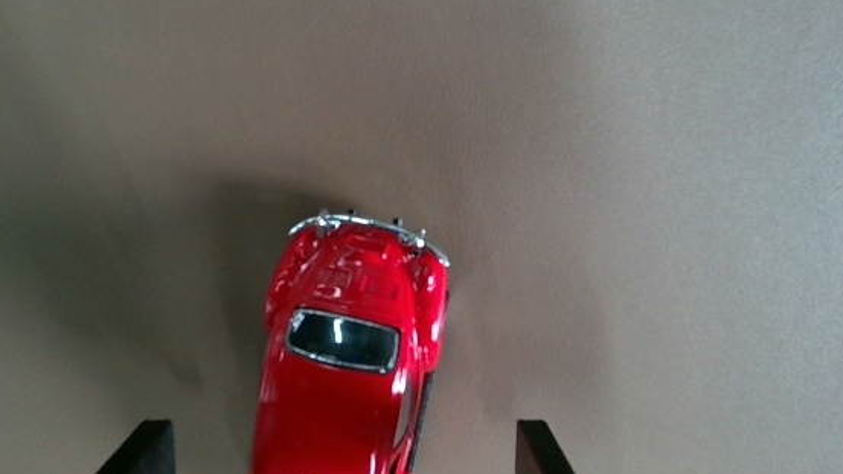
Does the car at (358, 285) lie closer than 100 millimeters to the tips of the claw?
Yep.
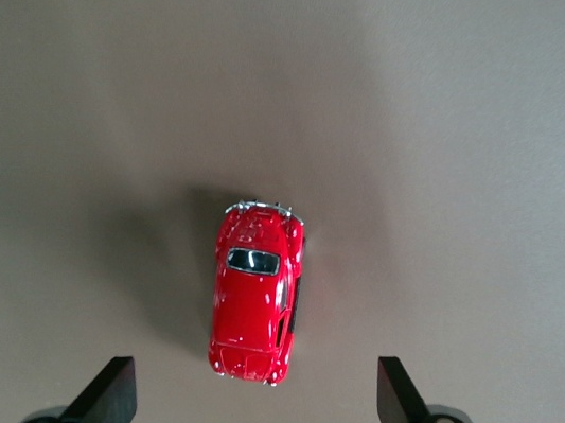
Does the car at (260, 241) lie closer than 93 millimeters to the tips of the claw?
Yep.
